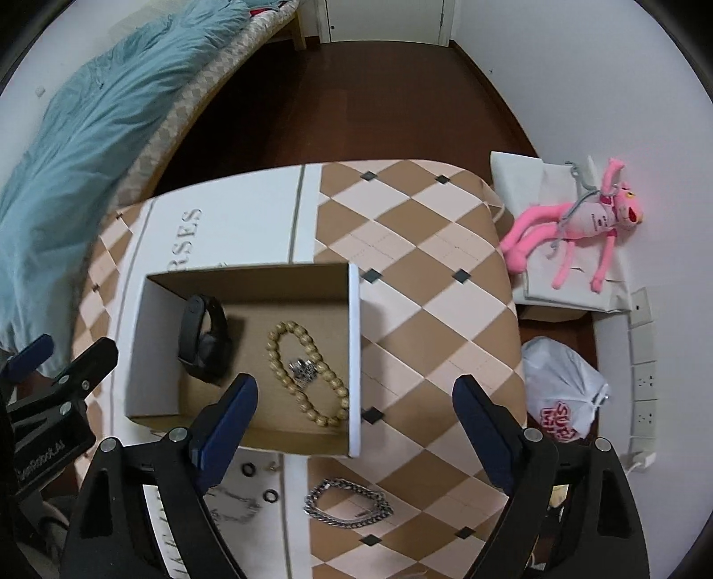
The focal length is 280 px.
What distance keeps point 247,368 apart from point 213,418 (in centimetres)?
15.3

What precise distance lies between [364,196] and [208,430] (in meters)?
0.257

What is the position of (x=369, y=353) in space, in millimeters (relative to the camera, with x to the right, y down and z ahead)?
(12, 42, 224)

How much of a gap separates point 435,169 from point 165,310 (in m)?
0.319

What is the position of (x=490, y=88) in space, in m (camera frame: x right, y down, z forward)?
(0.701, -1.103, 0.957)

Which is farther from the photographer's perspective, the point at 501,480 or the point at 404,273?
the point at 404,273

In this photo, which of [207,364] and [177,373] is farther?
[177,373]

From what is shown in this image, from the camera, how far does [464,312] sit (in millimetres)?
229

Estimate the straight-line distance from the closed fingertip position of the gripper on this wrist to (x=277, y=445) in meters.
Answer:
0.075

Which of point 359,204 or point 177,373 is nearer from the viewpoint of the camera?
point 177,373

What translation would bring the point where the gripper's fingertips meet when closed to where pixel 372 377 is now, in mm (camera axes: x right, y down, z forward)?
(14, 24, 88)

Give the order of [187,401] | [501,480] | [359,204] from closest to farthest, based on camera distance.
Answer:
[501,480] < [187,401] < [359,204]

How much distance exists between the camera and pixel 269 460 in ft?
0.649

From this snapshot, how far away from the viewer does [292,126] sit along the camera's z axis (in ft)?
3.124

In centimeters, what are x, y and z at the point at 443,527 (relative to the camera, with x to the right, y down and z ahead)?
(7.7, 19.6, 17.0)

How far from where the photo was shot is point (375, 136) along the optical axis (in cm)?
90.8

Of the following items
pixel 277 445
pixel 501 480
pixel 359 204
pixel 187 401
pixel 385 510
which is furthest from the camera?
pixel 359 204

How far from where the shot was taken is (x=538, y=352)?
0.549 m

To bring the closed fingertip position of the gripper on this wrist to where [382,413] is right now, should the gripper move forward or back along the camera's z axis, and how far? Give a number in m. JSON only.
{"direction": "forward", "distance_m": 0.078}

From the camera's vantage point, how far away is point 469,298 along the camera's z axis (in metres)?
0.233

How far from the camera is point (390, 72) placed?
3.579 feet

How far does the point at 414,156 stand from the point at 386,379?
89.5 centimetres

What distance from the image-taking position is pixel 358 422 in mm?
142

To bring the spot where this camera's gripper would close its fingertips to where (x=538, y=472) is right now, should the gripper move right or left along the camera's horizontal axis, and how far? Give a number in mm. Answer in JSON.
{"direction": "right", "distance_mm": 49}

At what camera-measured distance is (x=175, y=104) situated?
0.408 metres

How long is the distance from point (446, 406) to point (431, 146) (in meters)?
0.978

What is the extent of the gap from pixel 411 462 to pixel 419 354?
92 mm
